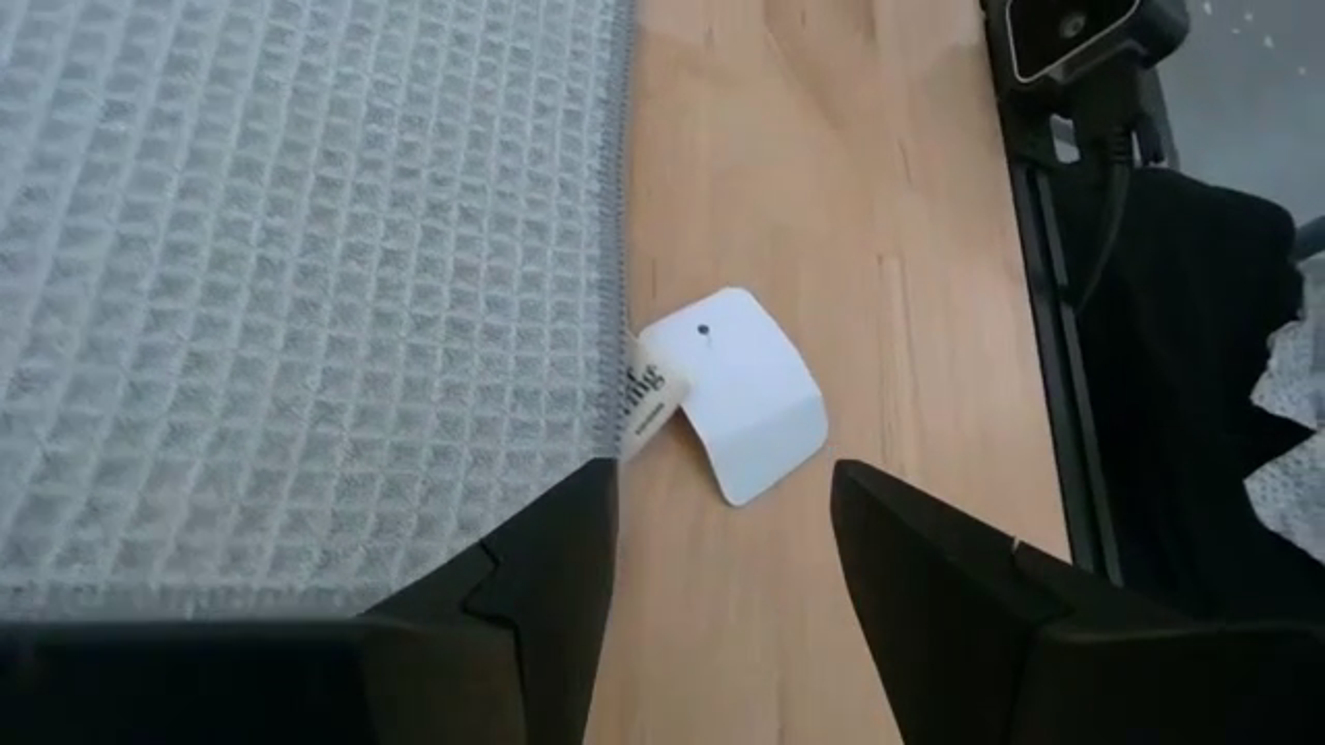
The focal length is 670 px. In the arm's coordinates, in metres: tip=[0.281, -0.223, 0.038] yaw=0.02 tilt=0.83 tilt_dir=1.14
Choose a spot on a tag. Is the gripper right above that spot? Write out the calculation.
Tag: at (655, 381)
Spot straight below the gripper: (644, 527)
Offset right in the image ≈ 0.001 m
Offset up in the image ≈ 0.031 m
Image right, in the arm's axes = (cos(yaw), sin(yaw)) = (cos(0.02), sin(0.02)) = (1.000, 0.020)
Image up, in the arm's axes = (-sin(yaw), cos(yaw)) = (-0.020, 1.000)
Move = offset right · image right + offset up · image up = 0.001 · (1.000, 0.020) + 0.031 · (-0.020, 1.000) = (0.000, 0.031) m
Goal = tip + move = (0.281, -0.223) + (0.000, 0.031) = (0.281, -0.192) m
Length of the move = √(0.000² + 0.031²) = 0.031 m
Lined up (within 0.02 m)? 0.031 ≥ 0.02, so no
